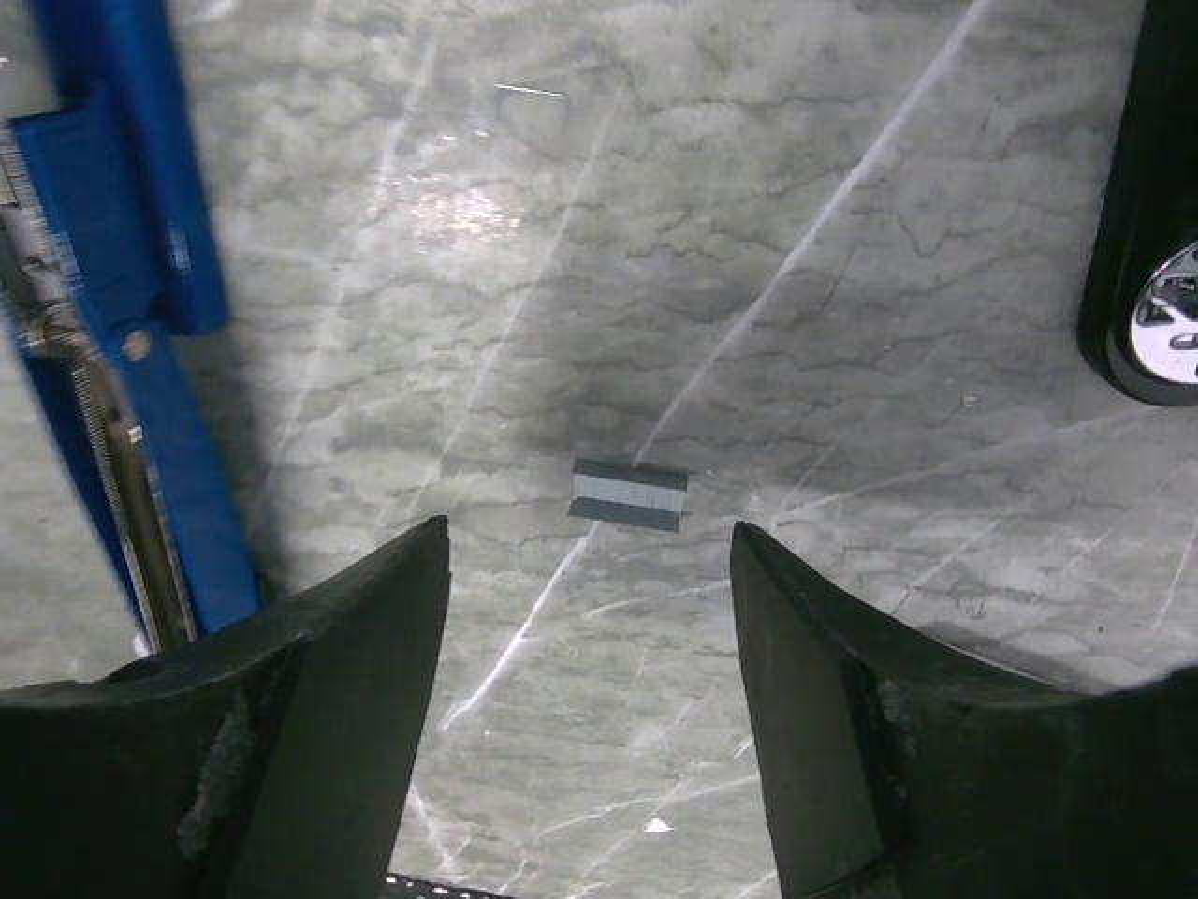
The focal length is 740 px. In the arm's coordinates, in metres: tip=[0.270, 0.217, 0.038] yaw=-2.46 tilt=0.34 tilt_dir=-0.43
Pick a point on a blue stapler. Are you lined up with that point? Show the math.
Blue stapler: pixel (109, 266)
Spot straight below the gripper: (608, 466)
Offset right in the image ≈ -0.089 m
Offset up in the image ≈ 0.052 m
Image right, in the arm's axes = (cos(yaw), sin(yaw)) = (cos(-2.46), sin(-2.46)) = (-0.777, -0.630)
Image up, in the arm's axes = (-sin(yaw), cos(yaw)) = (0.630, -0.777)
Move = offset right × image right + offset up × image up = -0.089 × (-0.777, -0.630) + 0.052 × (0.630, -0.777) = (0.102, 0.016) m
Target = tip + move = (0.270, 0.217) + (0.102, 0.016) = (0.372, 0.233) m
Length of the move = √(0.102² + 0.016²) = 0.103 m
Lined up (within 0.02 m)? 0.103 ≥ 0.02, so no
